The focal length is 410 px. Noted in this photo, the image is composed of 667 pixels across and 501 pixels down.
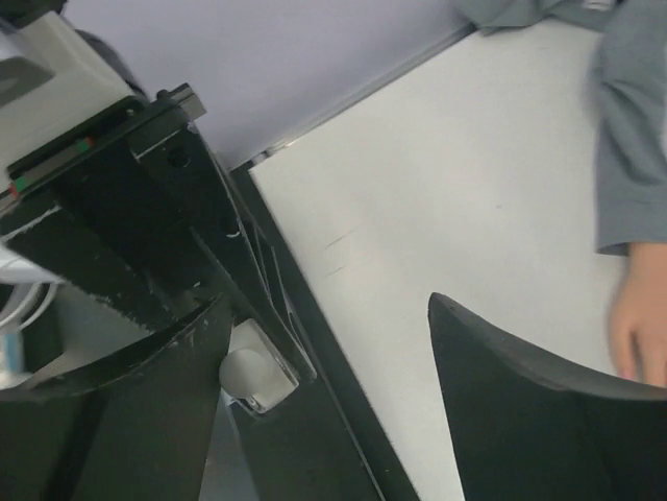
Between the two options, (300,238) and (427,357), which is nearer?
(427,357)

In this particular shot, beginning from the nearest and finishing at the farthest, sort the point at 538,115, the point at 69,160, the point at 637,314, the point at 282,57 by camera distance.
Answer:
the point at 69,160
the point at 637,314
the point at 538,115
the point at 282,57

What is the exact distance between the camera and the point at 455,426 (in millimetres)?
117

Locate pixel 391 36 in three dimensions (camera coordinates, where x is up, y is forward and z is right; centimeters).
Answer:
(38.5, 70.8, 9.9)

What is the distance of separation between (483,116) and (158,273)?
1.868 ft

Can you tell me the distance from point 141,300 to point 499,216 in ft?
1.576

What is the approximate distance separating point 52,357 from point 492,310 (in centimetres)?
64.3

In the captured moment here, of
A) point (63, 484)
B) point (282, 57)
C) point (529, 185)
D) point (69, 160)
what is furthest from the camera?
point (282, 57)

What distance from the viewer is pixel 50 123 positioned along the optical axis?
0.429ft

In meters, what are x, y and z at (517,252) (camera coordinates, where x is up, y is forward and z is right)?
(0.005, 0.505, 0.228)

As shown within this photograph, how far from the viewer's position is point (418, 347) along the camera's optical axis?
49.3 centimetres

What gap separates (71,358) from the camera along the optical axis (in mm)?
618

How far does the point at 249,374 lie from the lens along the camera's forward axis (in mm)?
153

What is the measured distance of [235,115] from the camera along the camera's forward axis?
69.1 cm

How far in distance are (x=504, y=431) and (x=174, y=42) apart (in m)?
0.627

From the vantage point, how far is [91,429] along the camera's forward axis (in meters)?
0.066

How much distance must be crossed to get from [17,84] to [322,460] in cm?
45.6

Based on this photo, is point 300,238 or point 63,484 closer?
point 63,484

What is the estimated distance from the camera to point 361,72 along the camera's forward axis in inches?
29.13

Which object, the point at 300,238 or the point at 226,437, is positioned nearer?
the point at 226,437

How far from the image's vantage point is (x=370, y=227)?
0.579 metres

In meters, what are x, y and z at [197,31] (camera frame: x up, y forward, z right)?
(0.309, 0.557, -0.190)

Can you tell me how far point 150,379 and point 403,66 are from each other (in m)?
0.736
